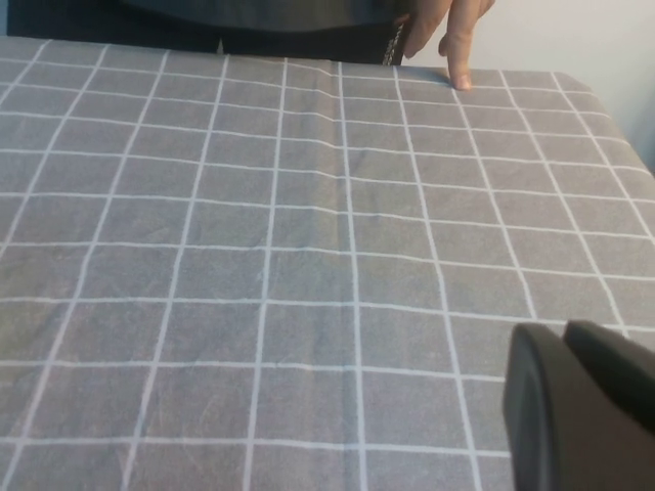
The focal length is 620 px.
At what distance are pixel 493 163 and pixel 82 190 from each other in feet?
0.95

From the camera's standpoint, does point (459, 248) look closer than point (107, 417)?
No

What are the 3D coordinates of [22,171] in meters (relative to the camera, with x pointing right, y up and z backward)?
(-0.195, 0.056, -0.402)

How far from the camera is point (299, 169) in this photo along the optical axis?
437 millimetres

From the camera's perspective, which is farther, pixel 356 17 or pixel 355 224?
pixel 356 17

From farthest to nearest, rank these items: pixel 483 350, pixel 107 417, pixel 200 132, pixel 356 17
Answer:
1. pixel 356 17
2. pixel 200 132
3. pixel 483 350
4. pixel 107 417

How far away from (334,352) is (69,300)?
14.2 centimetres

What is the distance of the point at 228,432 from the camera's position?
28.3 cm

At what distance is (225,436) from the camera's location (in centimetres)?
28.1

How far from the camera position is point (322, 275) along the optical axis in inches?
14.26

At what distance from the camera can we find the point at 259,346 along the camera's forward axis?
0.32m

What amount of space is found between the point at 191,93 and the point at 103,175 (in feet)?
0.41

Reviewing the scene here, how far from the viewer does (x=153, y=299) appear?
0.34 metres

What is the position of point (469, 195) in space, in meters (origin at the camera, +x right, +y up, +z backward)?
(0.100, 0.044, -0.435)

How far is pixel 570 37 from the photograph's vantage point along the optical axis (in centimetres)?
72.7

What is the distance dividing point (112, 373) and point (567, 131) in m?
0.40

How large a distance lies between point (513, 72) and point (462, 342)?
1.134 ft

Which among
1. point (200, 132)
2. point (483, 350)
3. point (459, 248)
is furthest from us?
point (200, 132)

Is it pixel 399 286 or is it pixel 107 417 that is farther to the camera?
pixel 399 286

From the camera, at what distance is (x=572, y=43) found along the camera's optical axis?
733 mm

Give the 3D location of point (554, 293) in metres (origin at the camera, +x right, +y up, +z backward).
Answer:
(0.136, -0.020, -0.372)

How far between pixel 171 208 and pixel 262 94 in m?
0.16

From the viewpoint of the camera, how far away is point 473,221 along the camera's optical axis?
1.360 feet
